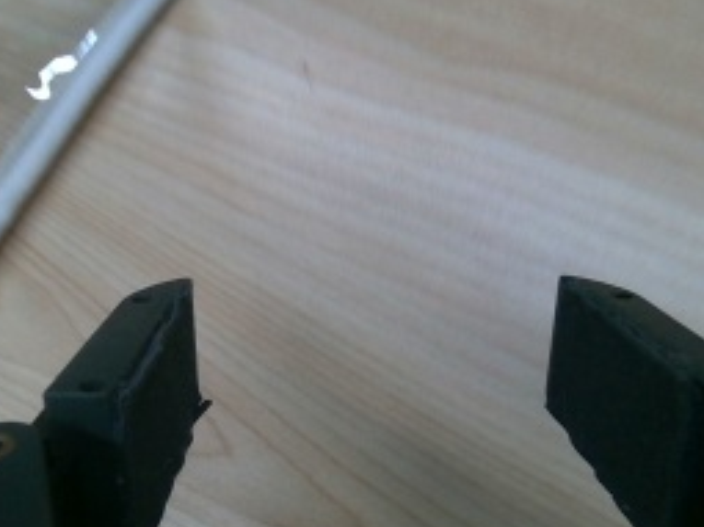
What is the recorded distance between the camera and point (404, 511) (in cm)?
13.3

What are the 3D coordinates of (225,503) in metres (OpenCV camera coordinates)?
(-0.029, 0.055, 0.135)

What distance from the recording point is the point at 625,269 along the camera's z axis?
0.15m

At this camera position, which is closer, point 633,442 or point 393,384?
point 633,442

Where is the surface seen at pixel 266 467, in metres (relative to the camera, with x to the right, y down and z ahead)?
(-0.020, 0.048, 0.138)

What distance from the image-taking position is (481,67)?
173 mm

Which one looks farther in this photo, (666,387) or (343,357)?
(343,357)

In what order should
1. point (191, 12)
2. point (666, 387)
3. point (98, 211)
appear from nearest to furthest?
point (666, 387)
point (98, 211)
point (191, 12)

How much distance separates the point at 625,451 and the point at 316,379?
7.8cm

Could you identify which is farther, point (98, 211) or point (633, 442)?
point (98, 211)

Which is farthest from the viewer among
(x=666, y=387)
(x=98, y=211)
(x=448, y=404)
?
(x=98, y=211)

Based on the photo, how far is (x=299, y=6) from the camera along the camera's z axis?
0.18m

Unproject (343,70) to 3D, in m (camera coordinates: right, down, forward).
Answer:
(-0.003, -0.056, 0.175)

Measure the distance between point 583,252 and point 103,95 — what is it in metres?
0.14

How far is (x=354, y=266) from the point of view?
0.15m

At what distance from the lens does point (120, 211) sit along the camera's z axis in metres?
0.16

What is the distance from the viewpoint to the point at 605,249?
0.15 m

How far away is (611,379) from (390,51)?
4.86 inches

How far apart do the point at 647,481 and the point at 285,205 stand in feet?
0.36

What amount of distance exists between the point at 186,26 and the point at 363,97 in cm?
6.2

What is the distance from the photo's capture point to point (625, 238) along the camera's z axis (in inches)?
6.03

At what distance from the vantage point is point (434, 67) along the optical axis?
0.17 m

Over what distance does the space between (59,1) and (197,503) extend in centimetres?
16.2
